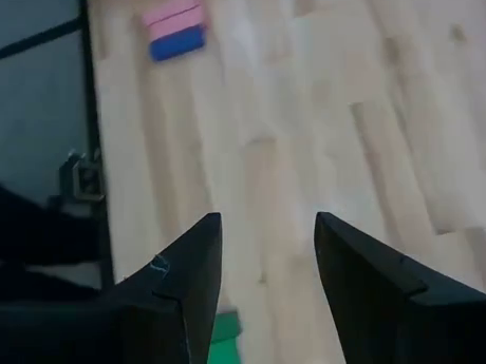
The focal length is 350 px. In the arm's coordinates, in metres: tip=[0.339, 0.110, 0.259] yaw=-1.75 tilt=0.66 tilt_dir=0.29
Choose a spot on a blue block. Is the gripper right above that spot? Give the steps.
Blue block: pixel (183, 41)
Spot straight below the gripper: (337, 243)
Error right in the picture ~ -0.178 m
Error up in the picture ~ 0.254 m
Picture right, in the arm's axes = (cos(yaw), sin(yaw)) = (cos(-1.75), sin(-1.75)) = (-0.178, -0.984)
Picture up, in the arm's axes = (-sin(yaw), cos(yaw)) = (0.984, -0.178)
Move = error right * picture right + error up * picture up = -0.178 * (-0.178, -0.984) + 0.254 * (0.984, -0.178) = (0.282, 0.130) m
Target = tip + move = (0.339, 0.110) + (0.282, 0.130) = (0.621, 0.240) m
Distance to move = sqrt(0.282**2 + 0.130**2) = 0.311 m
Lined up (within 0.02 m)? 0.311 >= 0.02, so no
